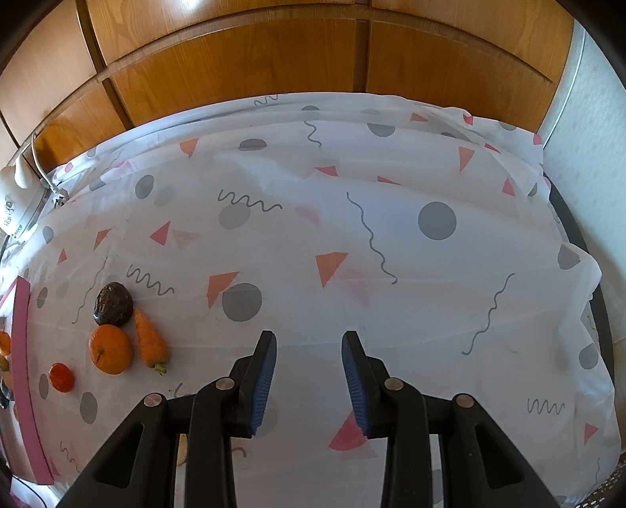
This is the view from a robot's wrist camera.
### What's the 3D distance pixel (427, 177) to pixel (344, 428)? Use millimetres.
235 mm

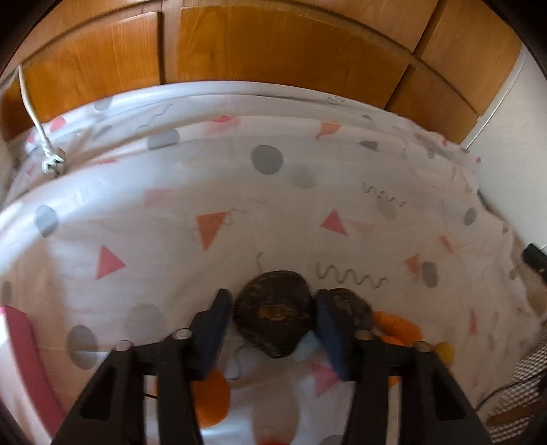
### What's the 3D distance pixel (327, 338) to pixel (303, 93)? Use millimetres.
302 mm

